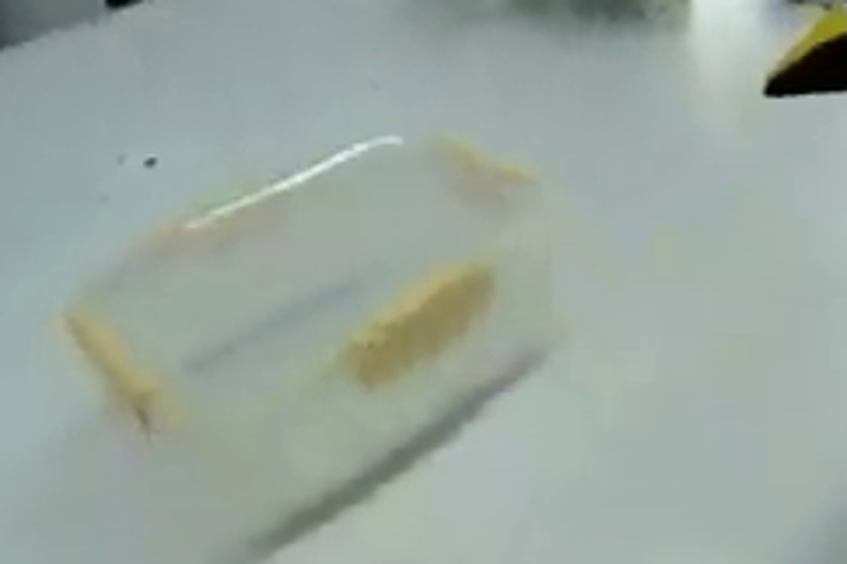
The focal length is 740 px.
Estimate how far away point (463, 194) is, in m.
0.33
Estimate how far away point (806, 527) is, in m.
0.23
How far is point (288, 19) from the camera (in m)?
0.86
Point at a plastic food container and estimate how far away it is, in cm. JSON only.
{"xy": [316, 324], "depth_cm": 35.4}
